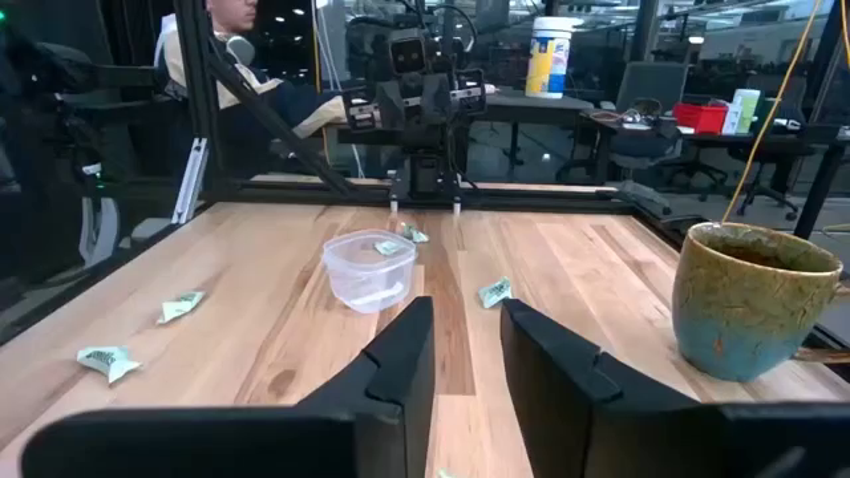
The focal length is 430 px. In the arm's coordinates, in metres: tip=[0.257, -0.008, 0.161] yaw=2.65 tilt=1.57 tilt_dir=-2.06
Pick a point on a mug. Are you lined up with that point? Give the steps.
Mug: at (757, 276)
Going straight down, the gripper lands: below the picture
Gap right in the picture ≈ 0.225 m
Gap up in the picture ≈ 0.184 m
Picture right, in the arm's axes = (cos(yaw), sin(yaw)) = (cos(2.65), sin(2.65)) = (-0.882, 0.472)
Picture up, in the arm's axes = (-sin(yaw), cos(yaw)) = (-0.472, -0.882)
Move = gap right × picture right + gap up × picture up = 0.225 × (-0.882, 0.472) + 0.184 × (-0.472, -0.882) = (-0.285, -0.056) m
Goal = tip + move = (0.257, -0.008) + (-0.285, -0.056) = (-0.028, -0.064) m
Distance to move = √((-0.285)² + (-0.056)²) = 0.290 m
Lined up (within 0.02 m)? 0.290 ≥ 0.02, so no
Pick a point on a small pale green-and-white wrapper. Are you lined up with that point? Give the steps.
Small pale green-and-white wrapper: at (494, 292)
Going straight down, the gripper lands: below the picture
Gap right in the picture ≈ 0.061 m
Gap up in the picture ≈ 0.327 m
Picture right, in the arm's axes = (cos(yaw), sin(yaw)) = (cos(2.65), sin(2.65)) = (-0.882, 0.472)
Picture up, in the arm's axes = (-sin(yaw), cos(yaw)) = (-0.472, -0.882)
Move = gap right × picture right + gap up × picture up = 0.061 × (-0.882, 0.472) + 0.327 × (-0.472, -0.882) = (-0.208, -0.260) m
Goal = tip + move = (0.257, -0.008) + (-0.208, -0.260) = (0.049, -0.268) m
Distance to move = √((-0.208)² + (-0.260)²) = 0.333 m
Lined up (within 0.02 m)? 0.333 ≥ 0.02, so no
